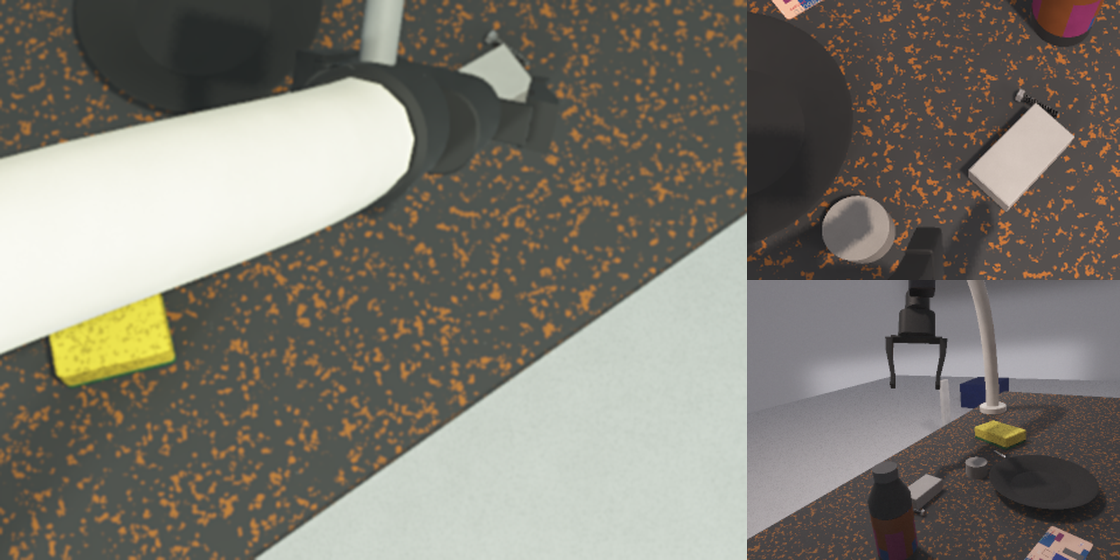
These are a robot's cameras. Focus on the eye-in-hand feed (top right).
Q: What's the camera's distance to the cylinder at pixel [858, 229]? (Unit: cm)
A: Estimated at 31.9 cm.
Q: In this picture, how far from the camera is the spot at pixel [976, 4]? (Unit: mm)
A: Around 401 mm.
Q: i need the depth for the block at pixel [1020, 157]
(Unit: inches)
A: Maybe 13.1 in.
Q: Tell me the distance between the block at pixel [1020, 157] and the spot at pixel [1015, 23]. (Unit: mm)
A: 126 mm
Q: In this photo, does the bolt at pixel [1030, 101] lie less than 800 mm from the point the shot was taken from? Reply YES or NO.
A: YES
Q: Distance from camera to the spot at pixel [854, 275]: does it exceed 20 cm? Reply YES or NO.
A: YES
